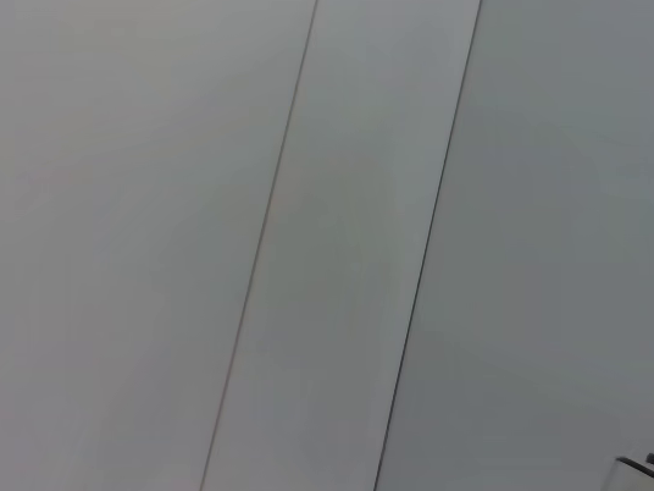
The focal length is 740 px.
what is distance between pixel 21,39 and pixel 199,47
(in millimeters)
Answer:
156
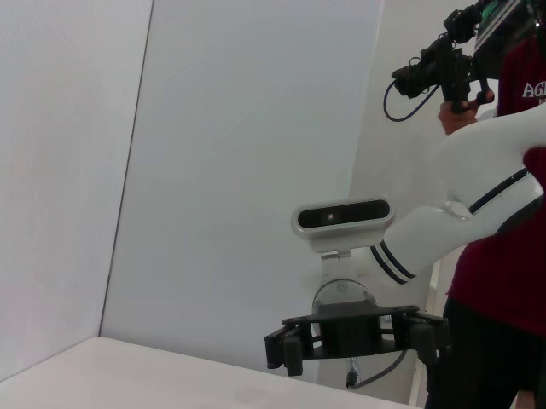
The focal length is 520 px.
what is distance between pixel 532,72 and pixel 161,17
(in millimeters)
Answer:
718
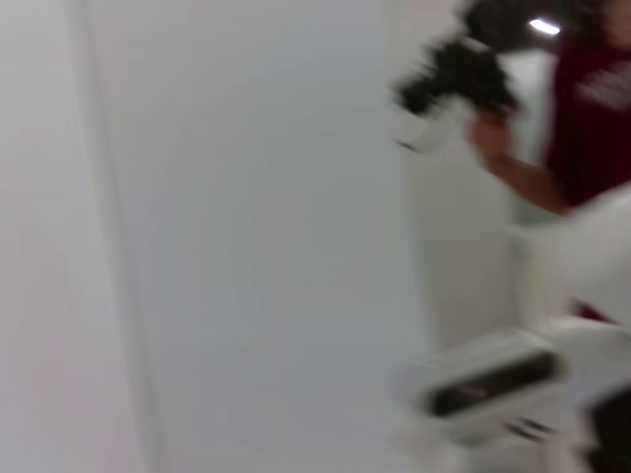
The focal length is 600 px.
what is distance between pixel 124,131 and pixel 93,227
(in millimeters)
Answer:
138
